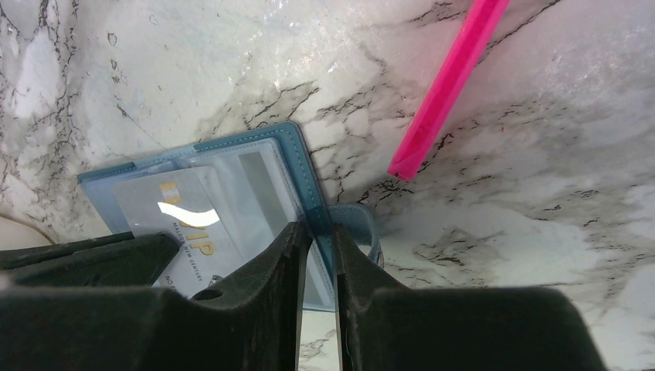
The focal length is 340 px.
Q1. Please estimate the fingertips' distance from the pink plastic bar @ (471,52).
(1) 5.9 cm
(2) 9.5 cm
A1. (2)

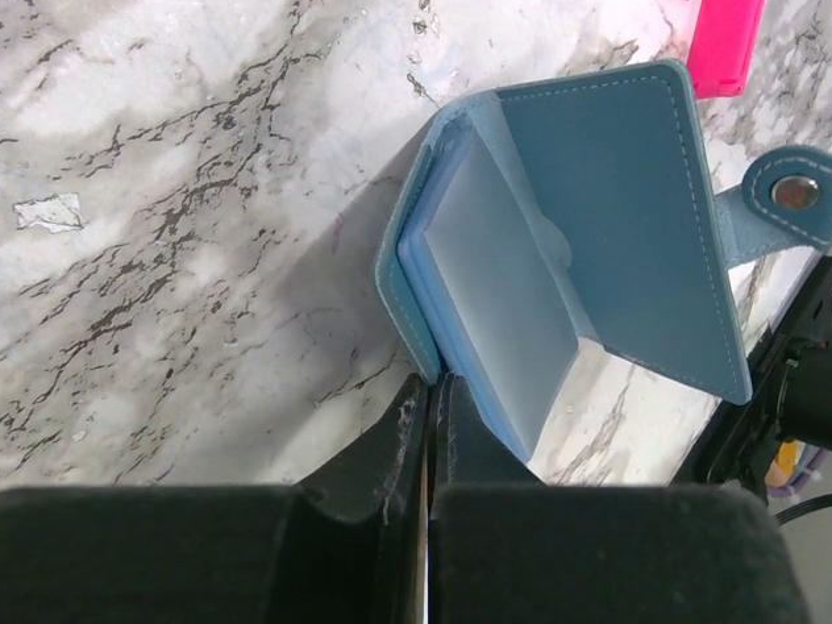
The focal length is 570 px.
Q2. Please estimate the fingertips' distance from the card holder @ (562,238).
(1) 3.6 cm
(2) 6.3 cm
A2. (2)

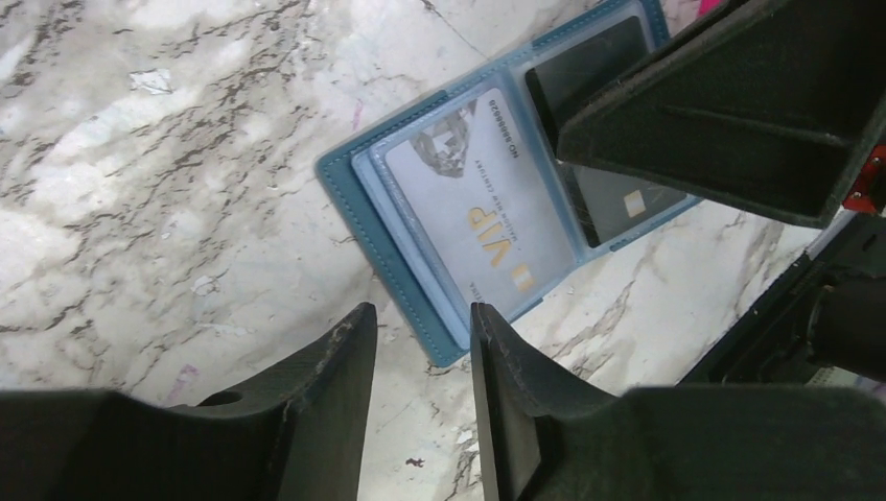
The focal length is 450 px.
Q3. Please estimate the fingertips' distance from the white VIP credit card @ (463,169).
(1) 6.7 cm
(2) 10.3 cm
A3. (1)

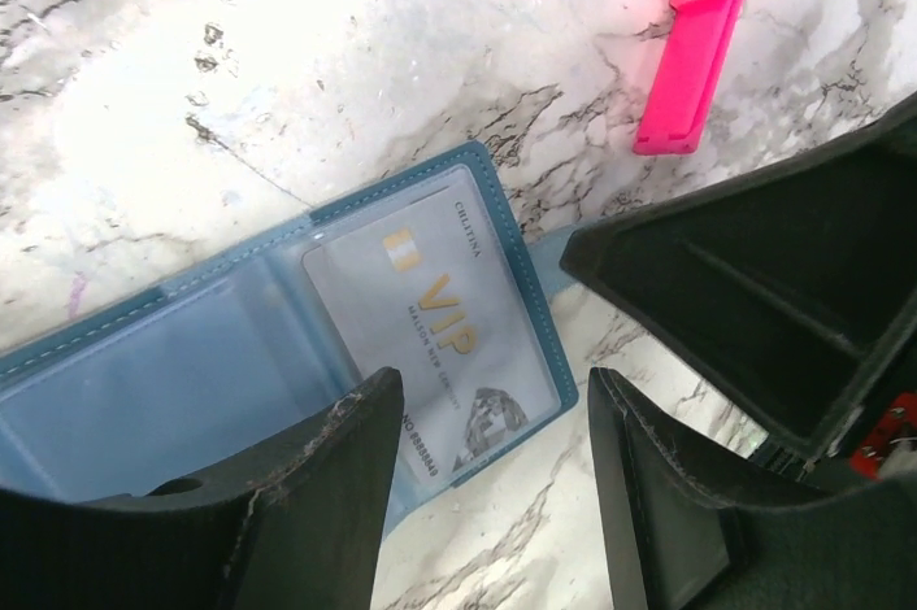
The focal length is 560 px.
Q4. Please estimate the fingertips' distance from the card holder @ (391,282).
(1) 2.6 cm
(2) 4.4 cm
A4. (2)

